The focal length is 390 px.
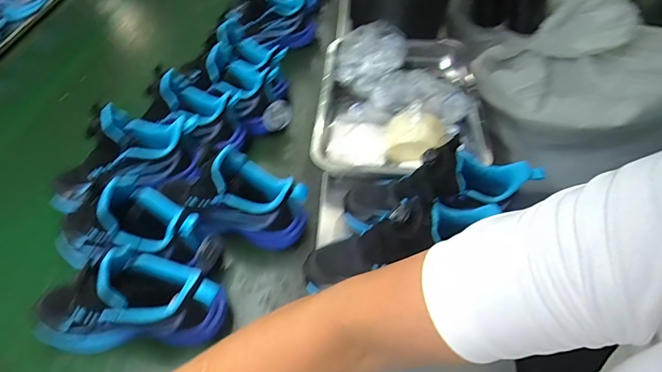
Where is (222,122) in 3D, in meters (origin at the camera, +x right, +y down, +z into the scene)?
(-0.178, -0.105, 0.647)

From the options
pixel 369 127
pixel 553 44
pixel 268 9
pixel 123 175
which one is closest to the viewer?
pixel 123 175

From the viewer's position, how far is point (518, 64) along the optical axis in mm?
966

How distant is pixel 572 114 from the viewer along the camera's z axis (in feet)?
2.908

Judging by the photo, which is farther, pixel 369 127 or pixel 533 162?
pixel 533 162

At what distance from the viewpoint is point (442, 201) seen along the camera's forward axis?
0.476 m

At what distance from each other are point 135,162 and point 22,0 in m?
0.823

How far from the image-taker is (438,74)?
0.774 meters

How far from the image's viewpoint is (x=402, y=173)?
557mm

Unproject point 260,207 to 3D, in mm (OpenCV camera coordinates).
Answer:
(-92, 27, 513)

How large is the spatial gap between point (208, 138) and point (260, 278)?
0.251 meters

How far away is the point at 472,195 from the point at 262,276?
0.989 feet

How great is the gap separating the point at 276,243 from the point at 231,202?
9.3 cm

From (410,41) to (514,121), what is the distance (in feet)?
1.057

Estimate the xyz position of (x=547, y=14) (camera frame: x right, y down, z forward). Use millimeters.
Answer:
(544, -431, 988)

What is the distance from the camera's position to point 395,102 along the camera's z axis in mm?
671

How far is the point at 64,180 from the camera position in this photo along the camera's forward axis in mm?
588

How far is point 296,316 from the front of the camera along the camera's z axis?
271 mm

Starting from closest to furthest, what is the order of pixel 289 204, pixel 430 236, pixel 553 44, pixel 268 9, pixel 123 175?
pixel 430 236 < pixel 289 204 < pixel 123 175 < pixel 268 9 < pixel 553 44

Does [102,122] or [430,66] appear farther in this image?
[430,66]

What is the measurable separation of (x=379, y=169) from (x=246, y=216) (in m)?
0.198

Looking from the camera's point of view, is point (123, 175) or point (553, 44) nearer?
point (123, 175)

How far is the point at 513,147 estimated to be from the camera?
3.095ft
